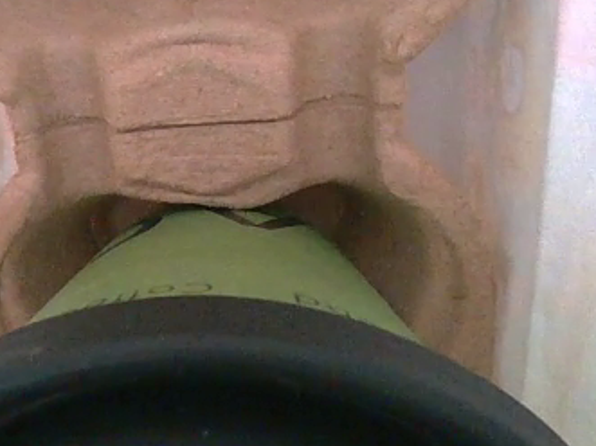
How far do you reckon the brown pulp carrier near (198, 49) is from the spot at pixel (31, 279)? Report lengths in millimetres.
Going straight from the brown pulp carrier near (198, 49) to the spot at pixel (31, 279) covers 61mm.

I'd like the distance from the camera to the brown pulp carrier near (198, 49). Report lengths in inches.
The brown pulp carrier near (198, 49) appears at a camera distance of 5.1in.

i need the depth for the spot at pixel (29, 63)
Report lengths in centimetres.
From the lens, the spot at pixel (29, 63) is about 13.1cm away.

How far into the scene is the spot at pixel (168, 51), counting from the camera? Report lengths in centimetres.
From where the picture was taken, the spot at pixel (168, 51) is about 12.9cm away.

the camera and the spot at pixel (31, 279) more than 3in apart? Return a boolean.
true

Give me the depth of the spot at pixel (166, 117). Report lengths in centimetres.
Relative to the camera, the spot at pixel (166, 117) sits at a depth of 13.2cm.

